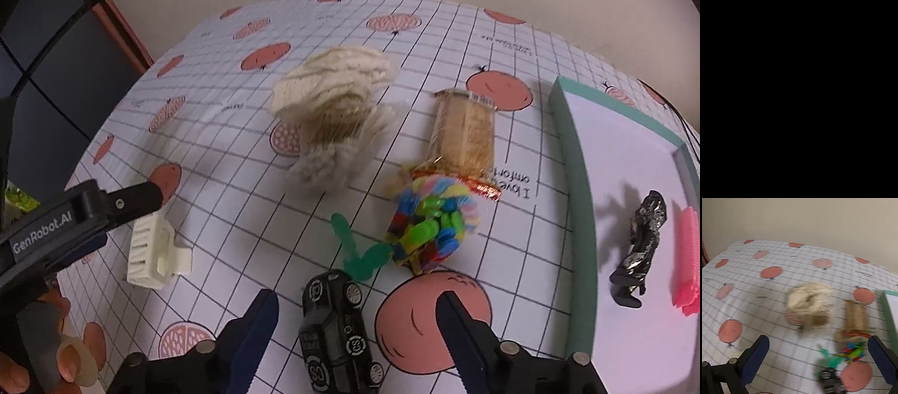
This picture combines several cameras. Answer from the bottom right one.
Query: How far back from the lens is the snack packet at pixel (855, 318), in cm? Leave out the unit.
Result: 21.6
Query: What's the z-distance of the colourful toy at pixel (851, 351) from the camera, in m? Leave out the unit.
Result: 0.169
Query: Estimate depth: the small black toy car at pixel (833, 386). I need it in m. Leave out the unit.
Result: 0.133
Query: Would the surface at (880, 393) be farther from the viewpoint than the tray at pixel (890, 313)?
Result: nope
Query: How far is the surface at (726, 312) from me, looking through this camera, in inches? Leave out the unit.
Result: 10.7
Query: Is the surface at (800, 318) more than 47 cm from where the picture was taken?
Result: nope
